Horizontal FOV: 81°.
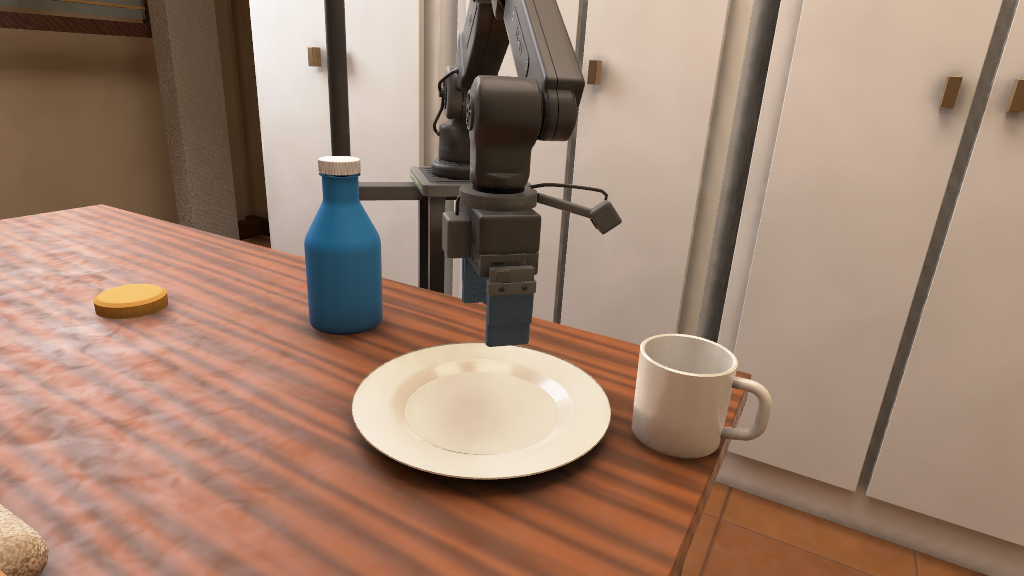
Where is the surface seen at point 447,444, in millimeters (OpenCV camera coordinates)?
(-60, 145, 560)

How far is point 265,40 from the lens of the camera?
6.856 feet

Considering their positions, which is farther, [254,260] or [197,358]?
[254,260]

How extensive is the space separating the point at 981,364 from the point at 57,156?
12.121ft

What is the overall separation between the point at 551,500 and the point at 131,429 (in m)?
0.397

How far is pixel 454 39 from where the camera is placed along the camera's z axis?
185.6 cm

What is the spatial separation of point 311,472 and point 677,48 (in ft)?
4.365

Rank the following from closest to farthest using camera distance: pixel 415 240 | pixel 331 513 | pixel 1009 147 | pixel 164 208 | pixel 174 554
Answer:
1. pixel 174 554
2. pixel 331 513
3. pixel 1009 147
4. pixel 415 240
5. pixel 164 208

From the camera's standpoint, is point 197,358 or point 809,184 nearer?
point 197,358

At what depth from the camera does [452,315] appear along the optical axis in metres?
0.861

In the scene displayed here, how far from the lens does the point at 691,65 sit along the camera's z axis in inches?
57.44

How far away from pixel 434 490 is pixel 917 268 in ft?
4.204

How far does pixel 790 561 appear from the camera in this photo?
147.2 centimetres

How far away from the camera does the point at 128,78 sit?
10.256 feet

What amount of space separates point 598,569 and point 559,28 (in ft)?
1.500

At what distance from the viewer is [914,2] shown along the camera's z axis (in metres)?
1.205

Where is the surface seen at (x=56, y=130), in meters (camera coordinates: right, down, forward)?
(-2.187, -0.756, 2.894)

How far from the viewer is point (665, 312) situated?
166.7 centimetres

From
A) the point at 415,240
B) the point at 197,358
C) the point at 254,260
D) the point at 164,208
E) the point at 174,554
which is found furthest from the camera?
the point at 164,208

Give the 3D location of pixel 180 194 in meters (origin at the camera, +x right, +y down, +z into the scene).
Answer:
(-1.669, -0.471, 3.035)

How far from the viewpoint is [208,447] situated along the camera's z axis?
1.789ft

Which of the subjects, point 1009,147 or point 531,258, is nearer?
point 531,258

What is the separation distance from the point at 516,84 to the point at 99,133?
3374 millimetres
